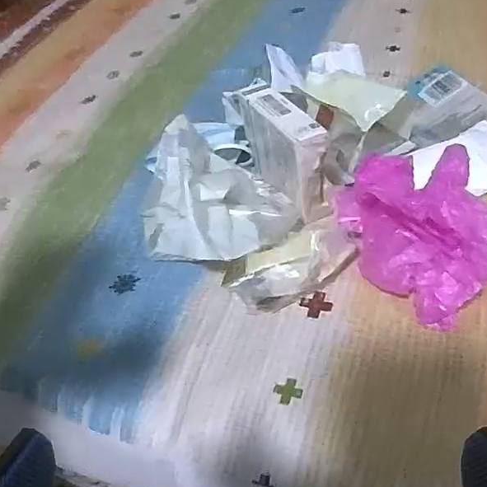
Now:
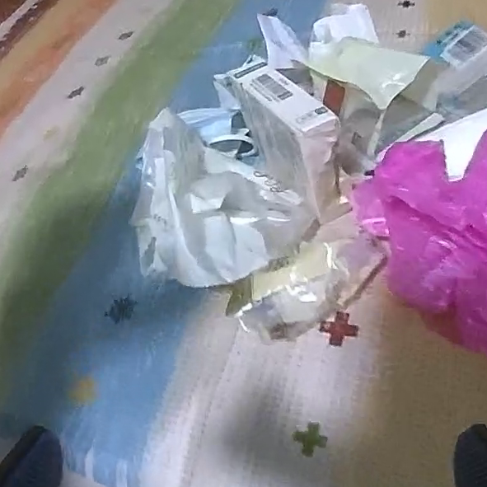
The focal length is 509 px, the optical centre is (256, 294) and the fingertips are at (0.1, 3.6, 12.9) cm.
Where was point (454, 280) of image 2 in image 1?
[415, 266]
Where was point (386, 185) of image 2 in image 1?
[362, 186]
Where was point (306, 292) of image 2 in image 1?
[292, 269]
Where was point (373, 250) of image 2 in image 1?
[349, 242]
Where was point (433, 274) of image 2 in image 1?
[397, 260]
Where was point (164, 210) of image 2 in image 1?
[174, 198]
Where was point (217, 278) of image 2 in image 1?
[217, 256]
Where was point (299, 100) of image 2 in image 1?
[297, 116]
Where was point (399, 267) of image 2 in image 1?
[369, 255]
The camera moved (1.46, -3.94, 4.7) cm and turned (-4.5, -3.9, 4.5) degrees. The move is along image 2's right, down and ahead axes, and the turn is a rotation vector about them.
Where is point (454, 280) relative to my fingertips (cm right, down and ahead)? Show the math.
Match in image 1: (415, 266)
Lens distortion: large, but it has little effect on this depth
Corrected for the turn = (415, 266) rotated by (4.5, 3.9, -4.5) degrees = (451, 210)
Shift in y = 210 - 280 = -70 px
Pixels from centre = 210 - 294 = -84 px
Depth = (focal length * move down - pixels from centre * move ahead) / shift = (509 * (-3.94) - (-84) * 4.7) / (-70) = (-2005.46 - (-394.8)) / (-70) = -1610.66 / (-70) = 23.0 cm
Right of the camera: about 9.5 cm
Down from the camera: about -0.7 cm
From the fingertips = (right, down, depth) - fingertips = (9.5, -0.7, 23.0) - (0.1, 3.6, 12.9) = (9.4, -4.3, 10.1) cm
If I closed now, would that point be between the fingertips? no
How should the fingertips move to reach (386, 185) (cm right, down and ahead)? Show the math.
Match in image 1: (362, 186)
Lens distortion: small
Corrected for the turn = (362, 186) rotated by (4.5, 3.9, -4.5) degrees = (391, 132)
Shift in y = 132 - 185 = -53 px
Pixels from centre = 132 - 294 = -162 px
Depth = (focal length * move down - pixels from centre * move ahead) / shift = (509 * (-3.94) - (-162) * 4.7) / (-53) = (-2005.46 - (-761.4)) / (-53) = -1244.06 / (-53) = 23.5 cm
Right of the camera: about 6.2 cm
Down from the camera: about -5.2 cm
From the fingertips = (right, down, depth) - fingertips = (6.2, -5.2, 23.5) - (0.1, 3.6, 12.9) = (6.1, -8.8, 10.6) cm
If I closed now, would that point be between the fingertips? no
